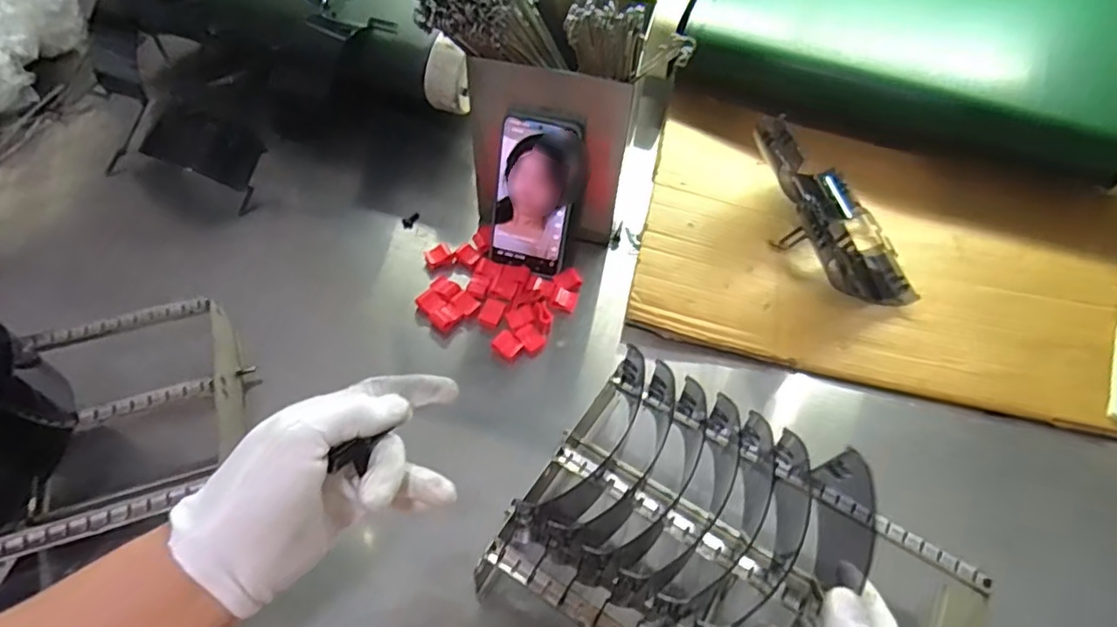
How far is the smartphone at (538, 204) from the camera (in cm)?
61.1
